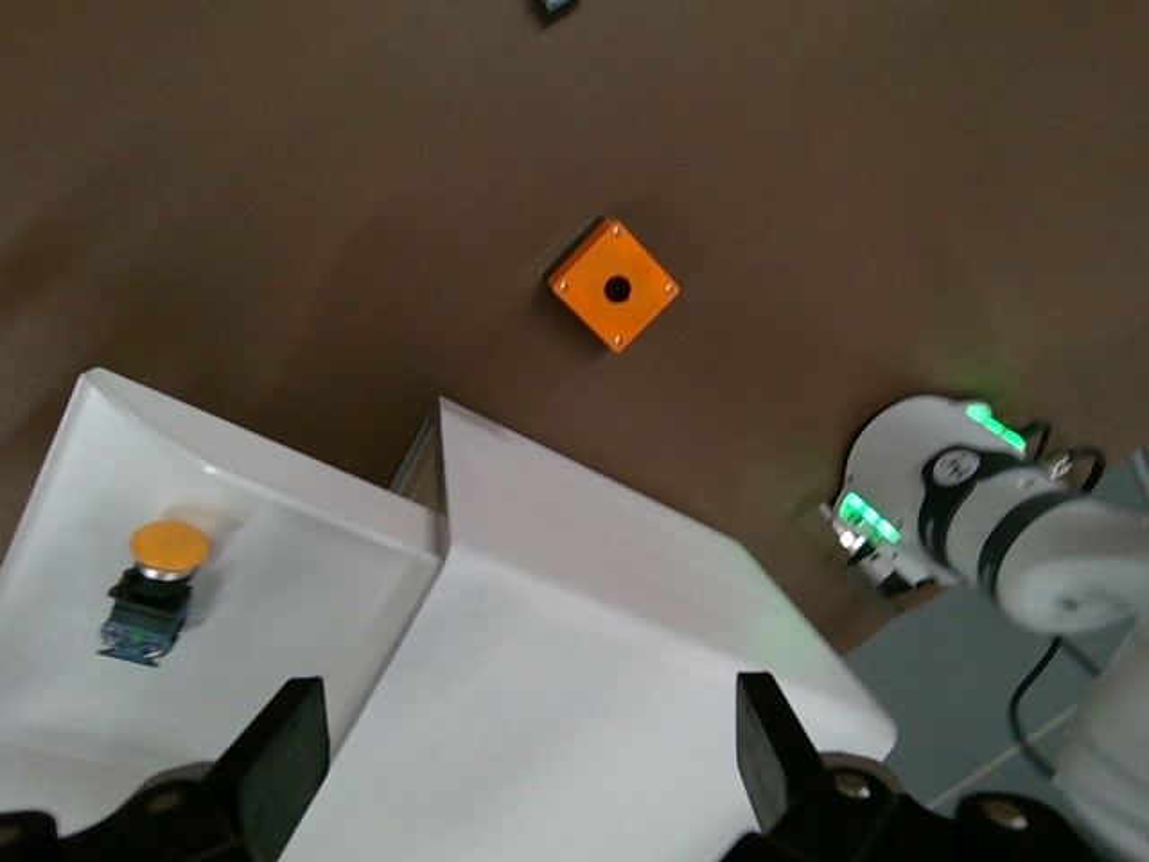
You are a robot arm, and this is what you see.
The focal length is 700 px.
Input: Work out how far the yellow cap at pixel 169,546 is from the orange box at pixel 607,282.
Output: Approx. 13.9 inches
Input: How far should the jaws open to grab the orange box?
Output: Approx. 3.3 inches
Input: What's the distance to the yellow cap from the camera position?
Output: Approx. 14.9 inches
